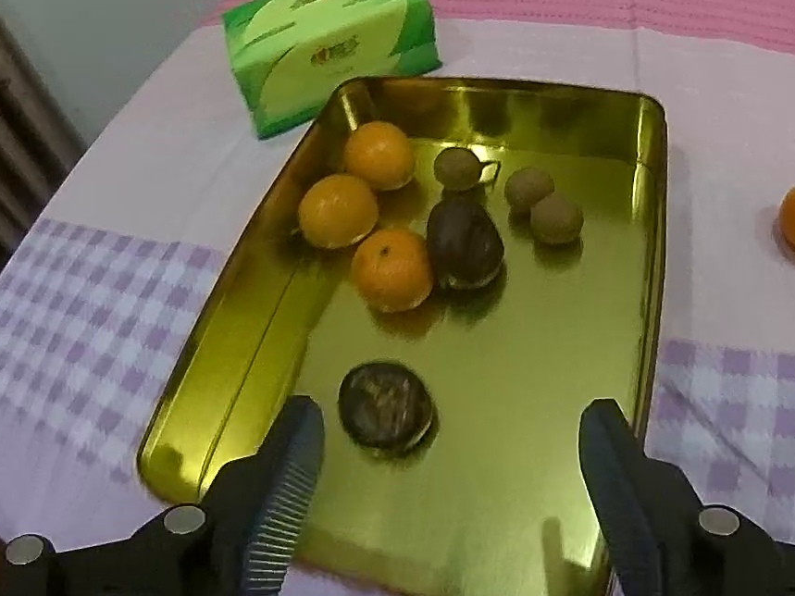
### Give me the depth of the orange at <391, 266>.
24.8 cm.

### How broad is the orange at <391, 266>?
3.5 cm.

